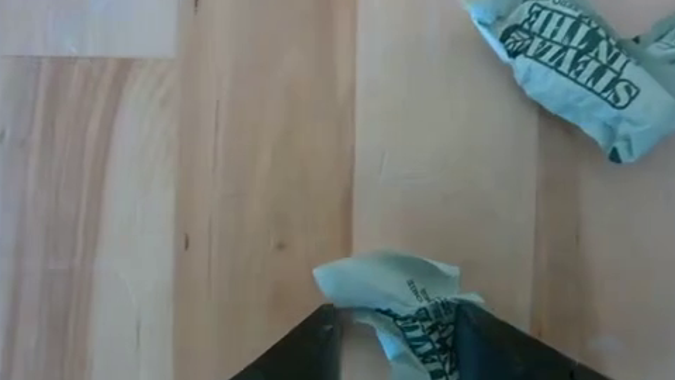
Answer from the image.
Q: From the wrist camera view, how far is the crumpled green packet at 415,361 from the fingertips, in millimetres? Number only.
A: 9
